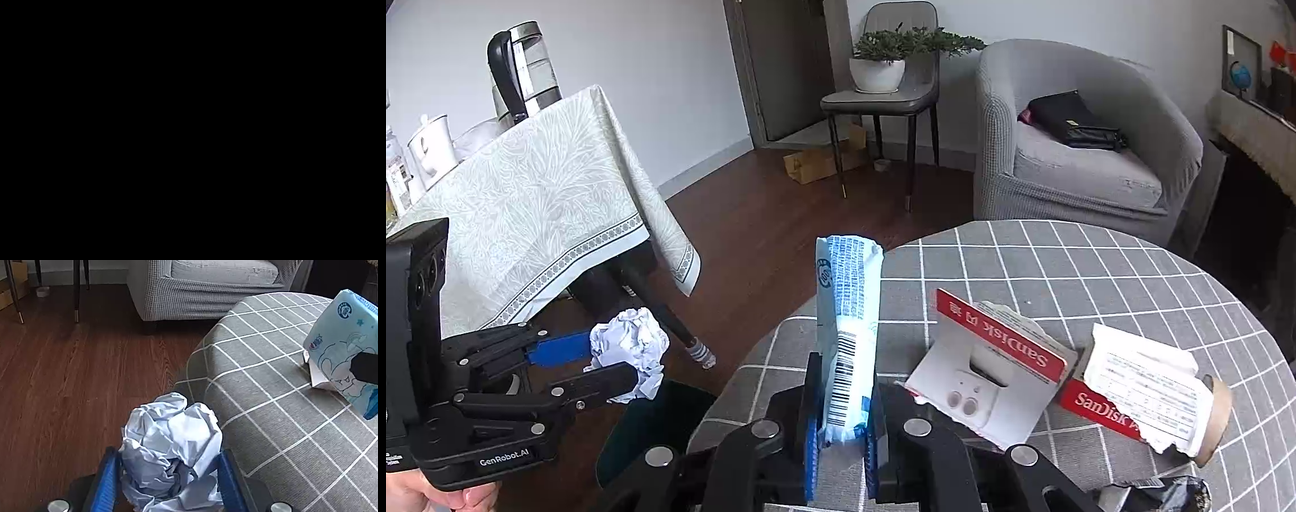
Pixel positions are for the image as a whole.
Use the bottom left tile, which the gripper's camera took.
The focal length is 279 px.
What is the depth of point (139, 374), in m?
1.01
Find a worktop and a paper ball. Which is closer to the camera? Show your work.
Worktop: at (329, 447), depth ≈ 17.9 cm
Paper ball: at (173, 458), depth ≈ 10.6 cm
Compare the depths: 10.6 < 17.9
Answer: paper ball
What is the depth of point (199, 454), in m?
0.11
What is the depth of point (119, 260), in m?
1.50
